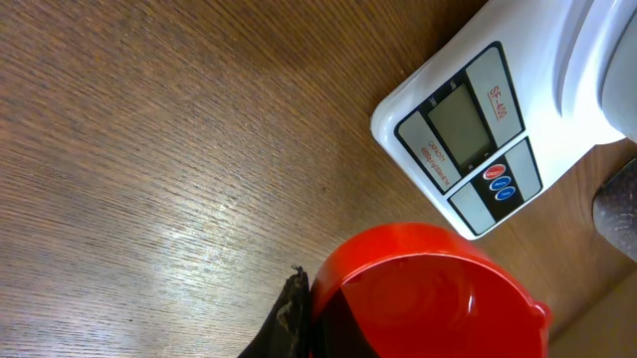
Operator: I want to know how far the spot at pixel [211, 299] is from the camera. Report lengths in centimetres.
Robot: 17.4
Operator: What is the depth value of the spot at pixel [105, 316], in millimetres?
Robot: 149
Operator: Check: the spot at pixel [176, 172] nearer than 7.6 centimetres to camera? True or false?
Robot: False.
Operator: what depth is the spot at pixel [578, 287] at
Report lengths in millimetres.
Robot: 529
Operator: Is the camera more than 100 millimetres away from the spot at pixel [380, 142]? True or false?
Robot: True.
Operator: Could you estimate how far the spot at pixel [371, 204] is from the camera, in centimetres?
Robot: 18.9
